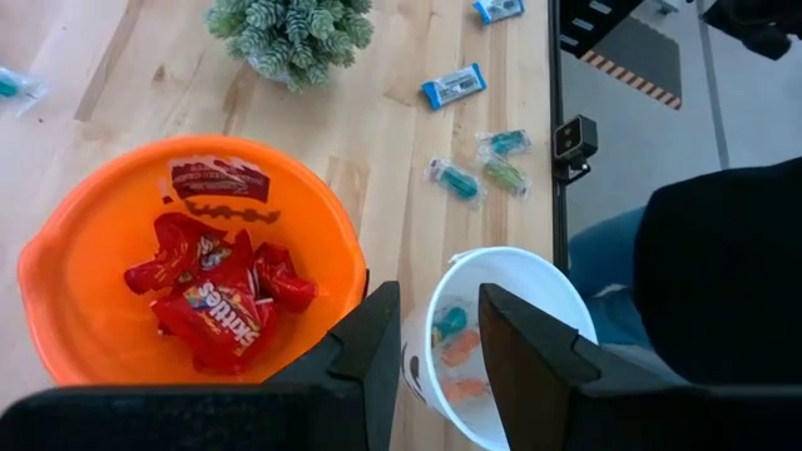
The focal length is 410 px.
the orange bucket at (102,346) lateral displacement - 18.1 centimeters left
the orange bucket at (102,346) up/down from approach axis (gripper frame) - 8.4 centimeters down
estimated depth of the orange bucket at (102,346) - 22.6 centimeters
